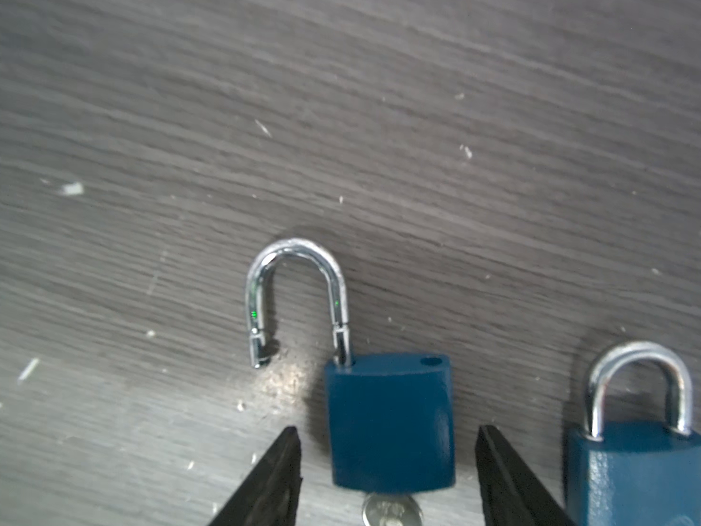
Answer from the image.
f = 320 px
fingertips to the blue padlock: 1.1 centimetres
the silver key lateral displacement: Right by 0.2 centimetres
